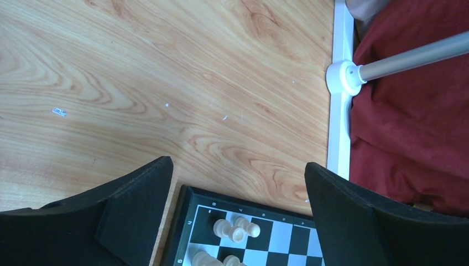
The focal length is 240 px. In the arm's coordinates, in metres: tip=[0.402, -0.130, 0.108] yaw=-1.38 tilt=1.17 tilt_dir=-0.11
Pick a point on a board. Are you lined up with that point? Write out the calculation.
Board: pixel (285, 246)
Spot straight below the gripper: (180, 170)
Gap right in the picture ≈ 0.125 m
Gap up in the picture ≈ -0.080 m
Picture right, in the arm's axes = (cos(yaw), sin(yaw)) = (cos(-1.38), sin(-1.38)) = (0.190, -0.982)
Picture up, in the arm's axes = (-sin(yaw), cos(yaw)) = (0.982, 0.190)
Move = gap right × picture right + gap up × picture up = 0.125 × (0.190, -0.982) + (-0.080) × (0.982, 0.190) = (-0.055, -0.138) m
Target = tip + move = (0.402, -0.130) + (-0.055, -0.138) = (0.347, -0.268) m
Distance to move = √((-0.055)² + (-0.138)²) = 0.149 m
Lined up (within 0.02 m)? 0.149 ≥ 0.02, so no
